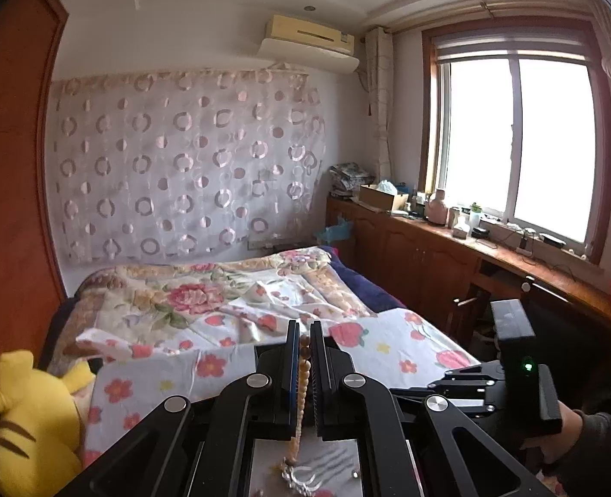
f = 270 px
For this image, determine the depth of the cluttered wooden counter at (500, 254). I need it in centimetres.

116.8 cm

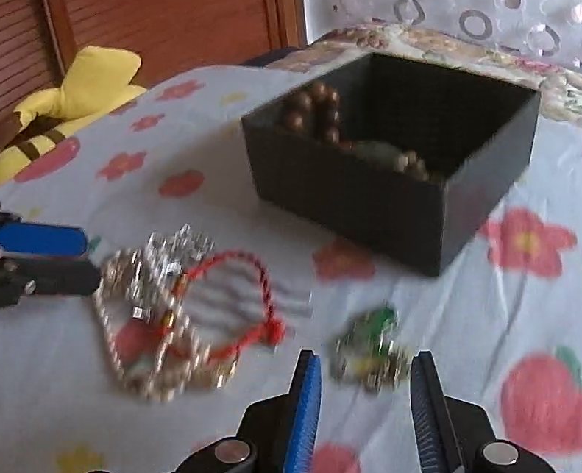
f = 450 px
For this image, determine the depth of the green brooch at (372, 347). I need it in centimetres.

18.4 cm

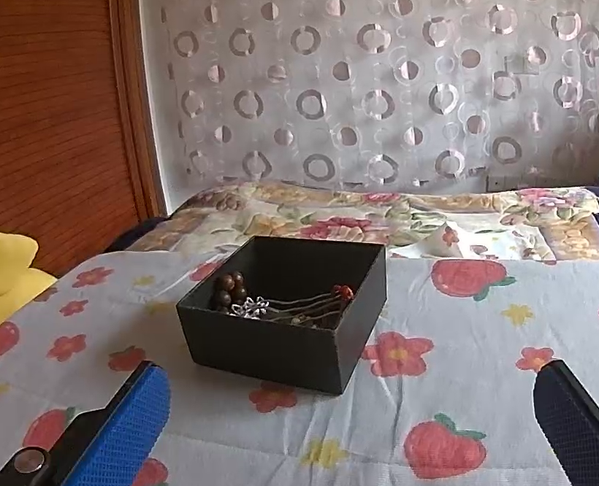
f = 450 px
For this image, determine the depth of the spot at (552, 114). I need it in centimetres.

182.4 cm

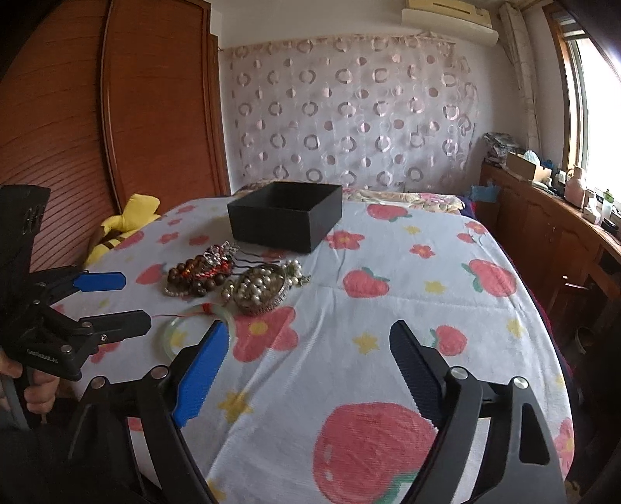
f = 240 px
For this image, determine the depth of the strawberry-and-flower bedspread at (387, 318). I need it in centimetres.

20.3 cm

